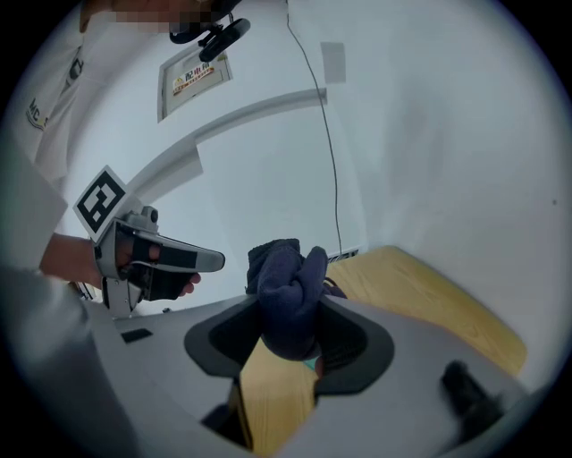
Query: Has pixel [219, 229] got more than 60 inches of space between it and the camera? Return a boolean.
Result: false
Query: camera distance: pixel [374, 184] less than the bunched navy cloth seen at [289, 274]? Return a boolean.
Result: false
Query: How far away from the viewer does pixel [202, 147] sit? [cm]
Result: 54.7 centimetres
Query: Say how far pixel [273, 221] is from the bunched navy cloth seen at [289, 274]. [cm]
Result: 54.9 centimetres
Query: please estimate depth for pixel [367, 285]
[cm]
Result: 36.8 centimetres
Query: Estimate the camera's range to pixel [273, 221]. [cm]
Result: 64.9 centimetres
